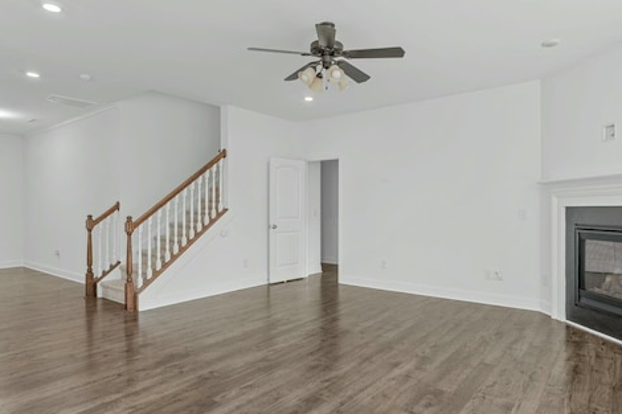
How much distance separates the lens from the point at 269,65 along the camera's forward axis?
4.21 meters

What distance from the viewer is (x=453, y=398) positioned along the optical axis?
254 centimetres

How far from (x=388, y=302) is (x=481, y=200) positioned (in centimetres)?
177

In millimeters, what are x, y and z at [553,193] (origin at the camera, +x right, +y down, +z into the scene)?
(2690, -148, 4267)

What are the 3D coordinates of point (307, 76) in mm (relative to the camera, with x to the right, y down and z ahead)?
(-21, -1059, 3210)

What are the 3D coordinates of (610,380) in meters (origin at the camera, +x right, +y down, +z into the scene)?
(2.14, 1.24, 2.75)

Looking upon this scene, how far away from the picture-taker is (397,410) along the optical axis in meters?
2.42

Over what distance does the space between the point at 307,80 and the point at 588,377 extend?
10.1ft

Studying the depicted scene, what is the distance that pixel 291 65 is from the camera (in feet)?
13.7

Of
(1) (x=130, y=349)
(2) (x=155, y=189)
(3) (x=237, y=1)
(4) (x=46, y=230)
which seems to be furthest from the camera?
(4) (x=46, y=230)

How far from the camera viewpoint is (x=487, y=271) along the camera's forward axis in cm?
496

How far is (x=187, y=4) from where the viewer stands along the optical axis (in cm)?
299

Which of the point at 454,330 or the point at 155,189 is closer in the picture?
the point at 454,330

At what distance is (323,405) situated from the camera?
8.21 ft

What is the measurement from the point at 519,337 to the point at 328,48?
3.13 metres

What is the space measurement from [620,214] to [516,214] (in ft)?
4.23

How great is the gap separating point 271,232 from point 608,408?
4.83 metres

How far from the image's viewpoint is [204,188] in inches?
253

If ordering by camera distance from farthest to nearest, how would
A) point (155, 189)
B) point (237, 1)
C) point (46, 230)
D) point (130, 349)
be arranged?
point (46, 230), point (155, 189), point (130, 349), point (237, 1)

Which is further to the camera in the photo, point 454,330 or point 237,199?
point 237,199

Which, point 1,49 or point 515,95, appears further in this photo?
point 515,95

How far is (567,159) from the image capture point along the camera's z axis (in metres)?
4.15

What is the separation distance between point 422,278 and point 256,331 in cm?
262
